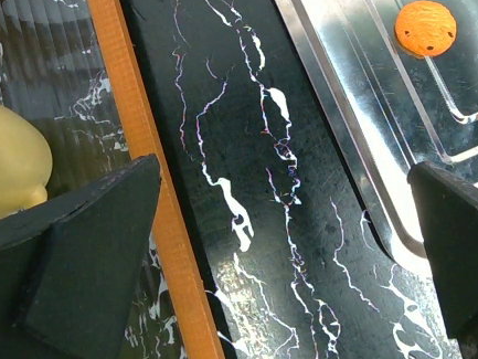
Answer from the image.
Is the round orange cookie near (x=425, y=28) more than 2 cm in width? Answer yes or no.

yes

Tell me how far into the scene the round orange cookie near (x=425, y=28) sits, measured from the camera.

The camera is 31.0 cm from the round orange cookie near (x=425, y=28).

